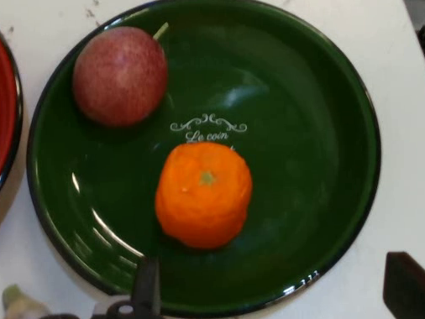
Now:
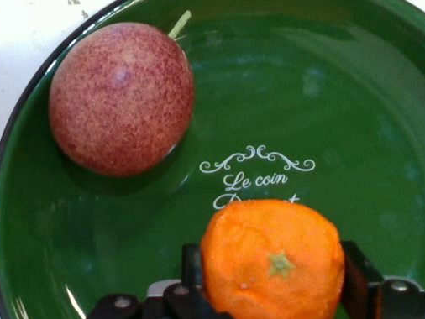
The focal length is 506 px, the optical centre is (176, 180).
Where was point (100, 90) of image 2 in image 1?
[107, 65]
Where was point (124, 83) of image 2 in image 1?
[122, 62]
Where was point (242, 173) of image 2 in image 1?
[198, 131]
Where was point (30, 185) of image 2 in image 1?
[56, 130]
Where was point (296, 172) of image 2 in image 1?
[234, 132]
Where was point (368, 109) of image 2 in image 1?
[283, 93]
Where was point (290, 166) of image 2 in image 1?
[230, 128]
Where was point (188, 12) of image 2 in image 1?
[166, 23]
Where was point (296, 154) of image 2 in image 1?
[235, 120]
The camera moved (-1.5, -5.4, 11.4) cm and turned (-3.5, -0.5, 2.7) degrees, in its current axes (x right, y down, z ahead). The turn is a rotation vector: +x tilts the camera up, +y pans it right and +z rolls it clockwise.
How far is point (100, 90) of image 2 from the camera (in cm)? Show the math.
Match in image 1: (107, 65)
Lens distortion: small
Corrected for the turn = (107, 65) rotated by (3.5, 0.5, -2.7) degrees = (104, 36)
Parallax in y = 36 - 90 = -54 px
Pixels from centre = 36 - 180 = -144 px
Depth = (focal length * move down - pixels from centre * move ahead) / parallax = (506 * (-5.4) - (-144) * 11.4) / (-54) = (-2732.4 - (-1641.6)) / (-54) = -1090.8 / (-54) = 20.2 cm
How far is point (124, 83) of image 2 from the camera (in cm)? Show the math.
Match in image 1: (122, 62)
Lens distortion: small
Corrected for the turn = (122, 62) rotated by (3.5, 0.5, -2.7) degrees = (119, 32)
Parallax in y = 32 - 83 = -51 px
Pixels from centre = 32 - 180 = -148 px
Depth = (focal length * move down - pixels from centre * move ahead) / parallax = (506 * (-5.4) - (-148) * 11.4) / (-51) = (-2732.4 - (-1687.2)) / (-51) = -1045.2 / (-51) = 20.5 cm
